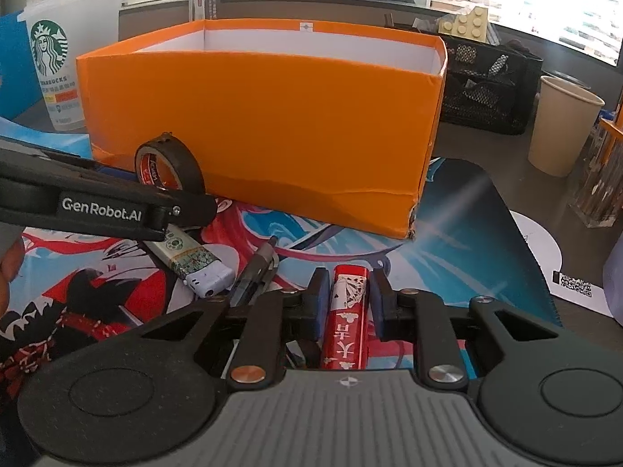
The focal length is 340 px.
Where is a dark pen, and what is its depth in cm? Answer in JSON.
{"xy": [255, 276], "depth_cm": 16.7}
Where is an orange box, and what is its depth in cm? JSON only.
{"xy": [269, 123], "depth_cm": 18.5}
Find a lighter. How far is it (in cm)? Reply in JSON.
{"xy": [192, 262], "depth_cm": 16.7}
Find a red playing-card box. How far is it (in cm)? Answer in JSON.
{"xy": [348, 330], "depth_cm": 11.5}
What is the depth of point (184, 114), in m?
0.195
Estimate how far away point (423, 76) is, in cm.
15.3
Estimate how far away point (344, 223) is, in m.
0.215
